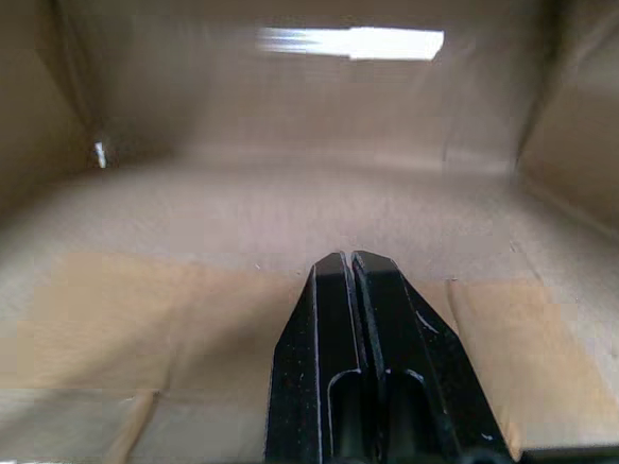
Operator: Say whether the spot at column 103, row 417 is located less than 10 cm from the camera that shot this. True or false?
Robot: True.
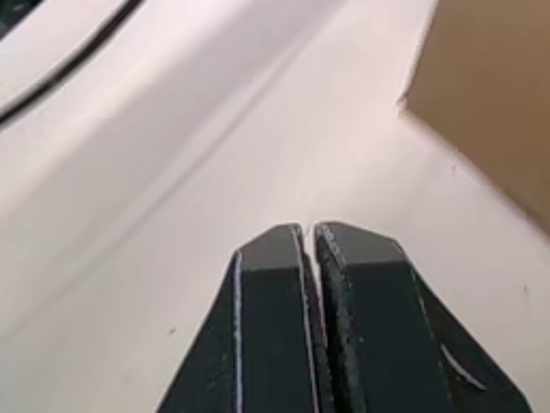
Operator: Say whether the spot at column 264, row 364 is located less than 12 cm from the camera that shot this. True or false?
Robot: True.
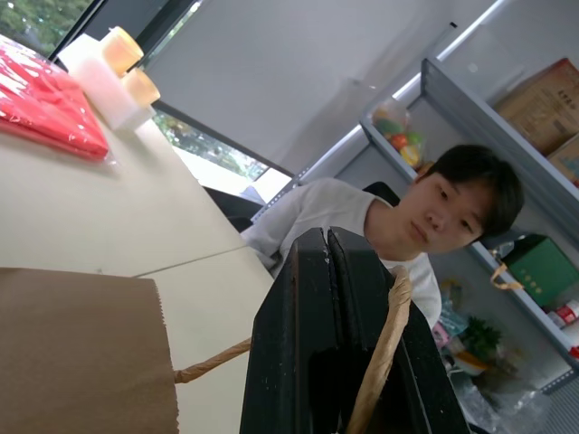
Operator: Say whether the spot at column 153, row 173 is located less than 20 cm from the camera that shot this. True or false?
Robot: False.
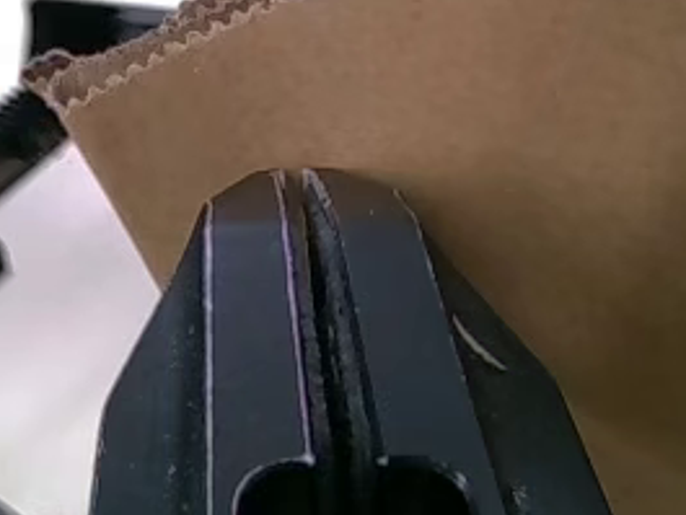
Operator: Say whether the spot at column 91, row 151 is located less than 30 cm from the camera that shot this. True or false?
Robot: True.
